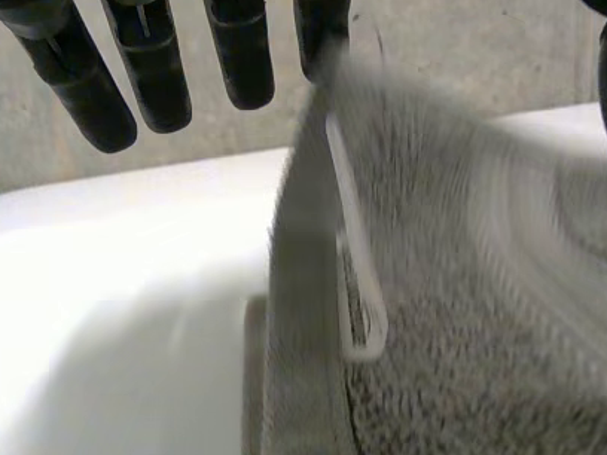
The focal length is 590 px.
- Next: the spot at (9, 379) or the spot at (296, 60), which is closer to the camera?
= spot at (9, 379)
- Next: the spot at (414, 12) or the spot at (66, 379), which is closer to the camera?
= spot at (66, 379)
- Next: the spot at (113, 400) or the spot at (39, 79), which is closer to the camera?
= spot at (113, 400)
